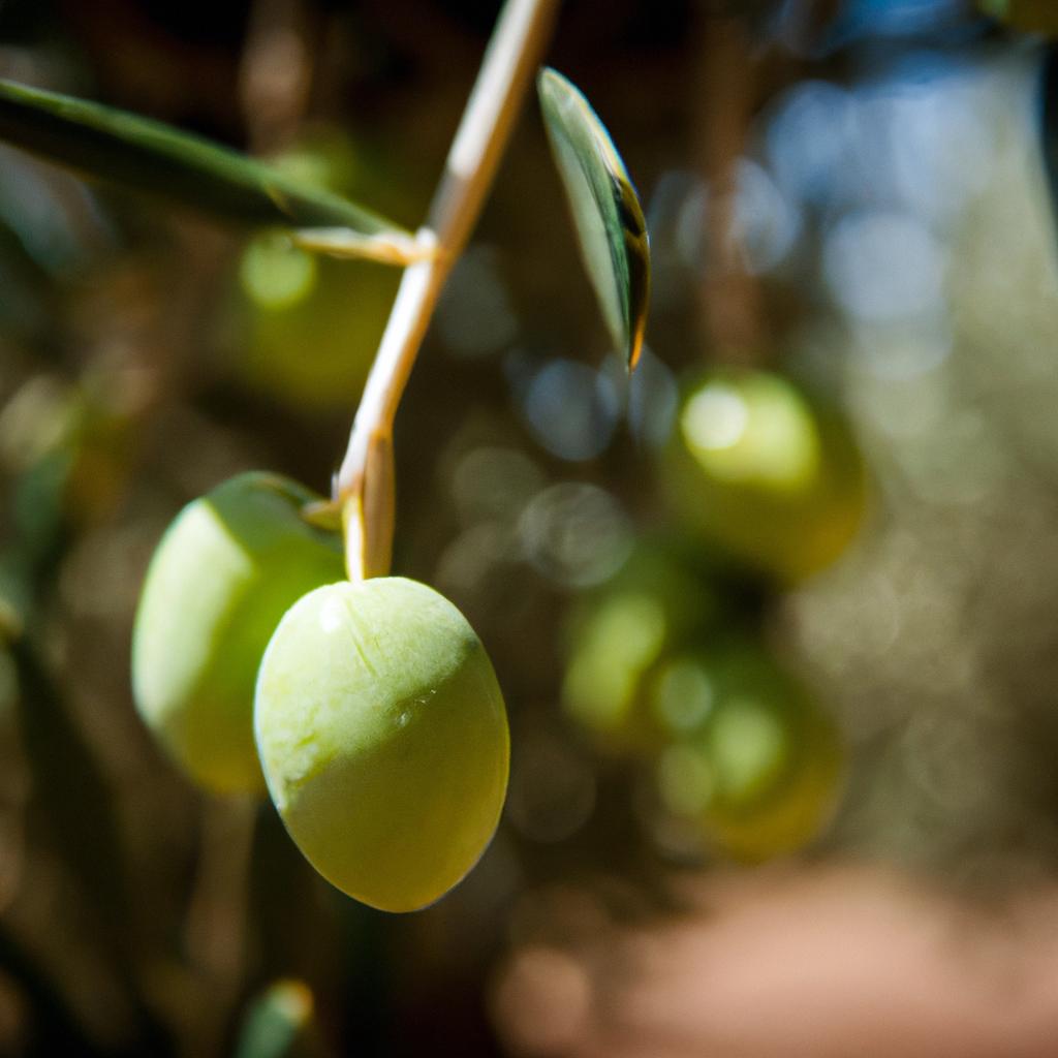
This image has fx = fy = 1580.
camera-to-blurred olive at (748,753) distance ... 0.164 m
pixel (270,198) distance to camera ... 0.136 m
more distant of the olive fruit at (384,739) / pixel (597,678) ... pixel (597,678)
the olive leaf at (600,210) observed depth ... 0.112 m
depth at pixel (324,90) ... 0.205 m
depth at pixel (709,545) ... 0.182 m
